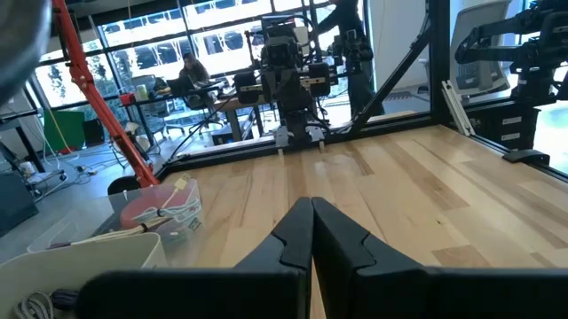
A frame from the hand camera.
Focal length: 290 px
The spot at 418,210 lies at roughly 41.3 cm from the camera.
From where the picture was taken, the spot at 14,146 is about 344.7 cm away.
The spot at 292,175 lies at roughly 61.3 cm from the camera.
From where the picture was taken, the spot at 31,230 is about 254.8 cm away.
In the depth comparison of the spot at 378,178 and the spot at 432,257, the closer one is the spot at 432,257.
The camera's distance to the spot at 16,155 comes out to 345.5 cm.
Going straight from the spot at 378,178 to the spot at 432,257 covers 21.6 cm.
